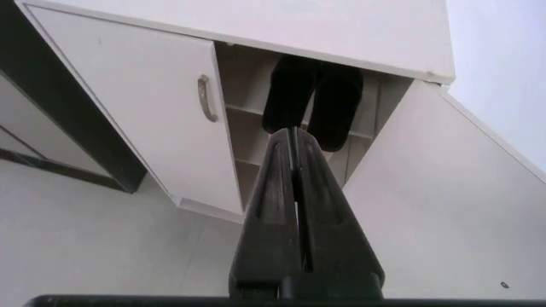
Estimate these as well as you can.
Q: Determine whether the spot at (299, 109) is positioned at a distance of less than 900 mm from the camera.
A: Yes.
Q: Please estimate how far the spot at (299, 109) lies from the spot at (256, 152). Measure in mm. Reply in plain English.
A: Around 233 mm, point to point.
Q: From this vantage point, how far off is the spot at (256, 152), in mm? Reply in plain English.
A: It's about 744 mm away.
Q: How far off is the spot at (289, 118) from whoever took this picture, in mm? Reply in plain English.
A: That's 541 mm.
